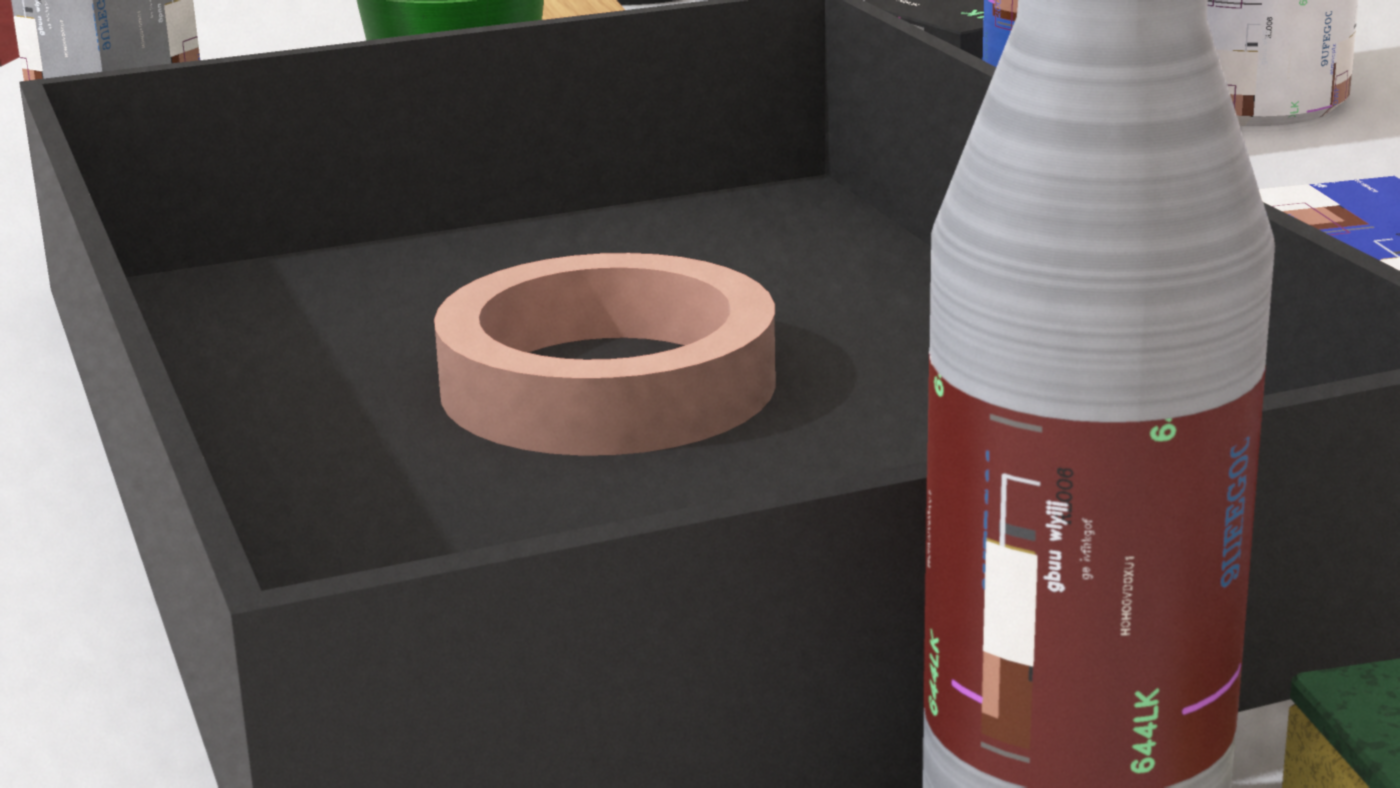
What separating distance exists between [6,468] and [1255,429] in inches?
15.37

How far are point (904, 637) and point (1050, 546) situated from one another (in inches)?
3.19

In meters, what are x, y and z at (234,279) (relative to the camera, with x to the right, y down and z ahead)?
(-0.162, -0.040, 0.778)

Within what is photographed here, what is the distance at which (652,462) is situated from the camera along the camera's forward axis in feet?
2.075

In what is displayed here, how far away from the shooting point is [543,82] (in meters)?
0.813

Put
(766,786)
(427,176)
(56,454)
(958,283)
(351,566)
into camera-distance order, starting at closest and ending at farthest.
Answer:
(958,283) < (766,786) < (351,566) < (56,454) < (427,176)

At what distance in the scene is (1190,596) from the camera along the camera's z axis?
397mm

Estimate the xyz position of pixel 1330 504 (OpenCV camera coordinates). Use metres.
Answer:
(0.140, 0.024, 0.496)

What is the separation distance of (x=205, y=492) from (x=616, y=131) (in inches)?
15.68

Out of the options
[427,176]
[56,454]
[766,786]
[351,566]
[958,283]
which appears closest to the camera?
[958,283]

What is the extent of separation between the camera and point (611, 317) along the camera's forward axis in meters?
0.717

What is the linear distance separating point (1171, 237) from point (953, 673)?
3.77 inches

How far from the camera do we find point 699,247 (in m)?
0.796

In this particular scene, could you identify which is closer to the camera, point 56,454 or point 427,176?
point 56,454

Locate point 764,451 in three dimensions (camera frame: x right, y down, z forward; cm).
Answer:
(1.8, 1.6, 63.7)

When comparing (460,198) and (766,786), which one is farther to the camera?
(460,198)

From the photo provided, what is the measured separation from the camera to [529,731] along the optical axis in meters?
0.441

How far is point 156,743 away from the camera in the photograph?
0.509 meters

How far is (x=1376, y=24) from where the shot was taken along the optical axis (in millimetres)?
1067

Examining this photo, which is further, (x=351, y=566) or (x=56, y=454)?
(x=56, y=454)

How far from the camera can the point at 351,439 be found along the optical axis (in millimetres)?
652

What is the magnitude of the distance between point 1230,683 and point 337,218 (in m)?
0.466

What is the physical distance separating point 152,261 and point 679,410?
242 millimetres
